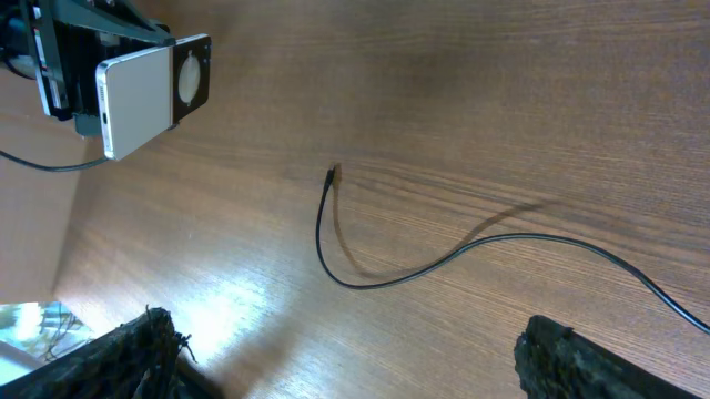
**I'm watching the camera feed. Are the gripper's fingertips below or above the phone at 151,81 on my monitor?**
Below

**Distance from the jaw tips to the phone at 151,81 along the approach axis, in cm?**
22.0 cm

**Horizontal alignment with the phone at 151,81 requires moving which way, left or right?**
Left

